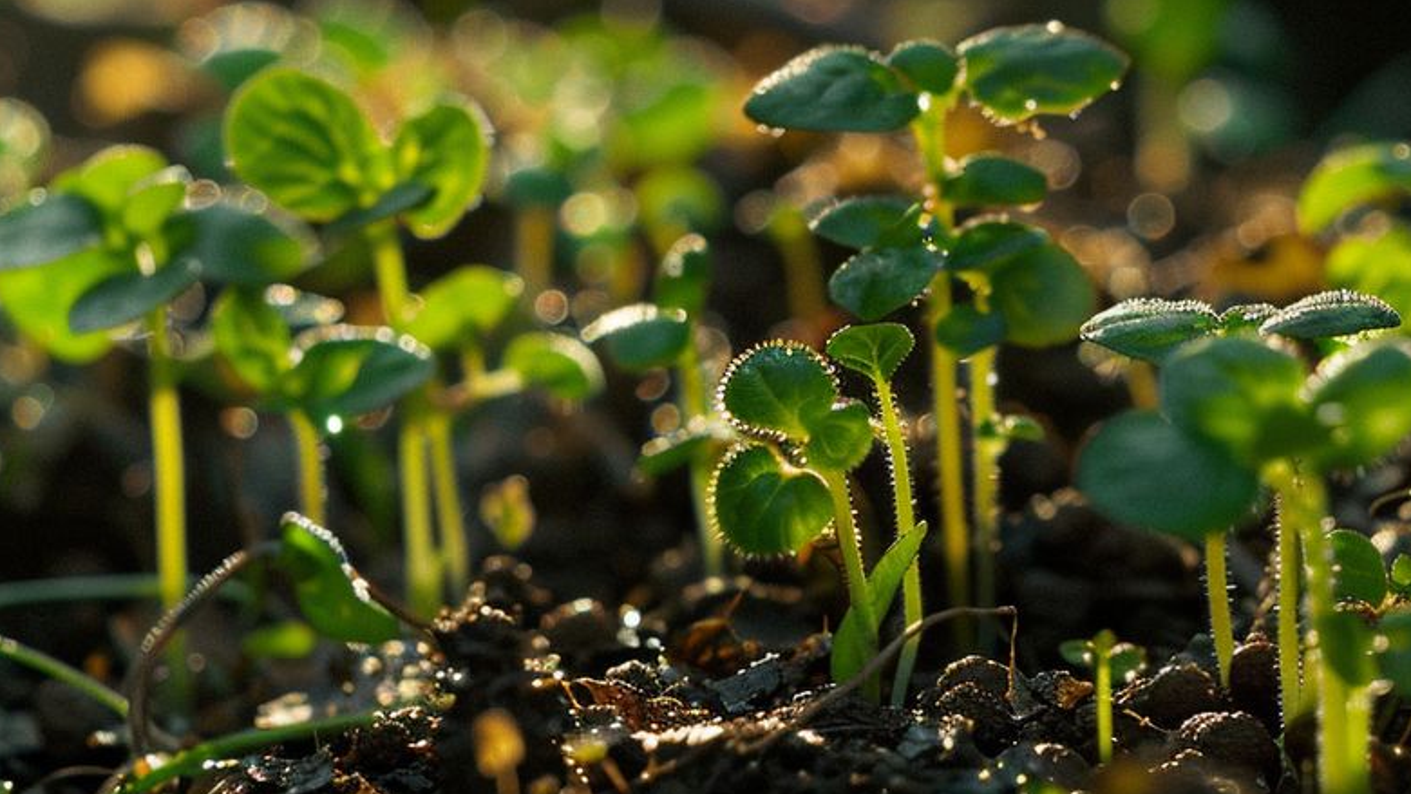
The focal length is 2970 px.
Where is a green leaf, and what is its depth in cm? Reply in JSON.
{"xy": [833, 93], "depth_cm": 25.6}
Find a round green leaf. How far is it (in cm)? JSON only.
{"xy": [1164, 478], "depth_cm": 21.3}
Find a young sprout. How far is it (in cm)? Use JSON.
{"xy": [937, 239], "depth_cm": 26.0}
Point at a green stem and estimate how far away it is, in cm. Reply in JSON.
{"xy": [185, 769], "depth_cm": 26.1}
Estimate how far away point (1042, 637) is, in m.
0.29
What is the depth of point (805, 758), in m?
0.24
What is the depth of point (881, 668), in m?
0.26
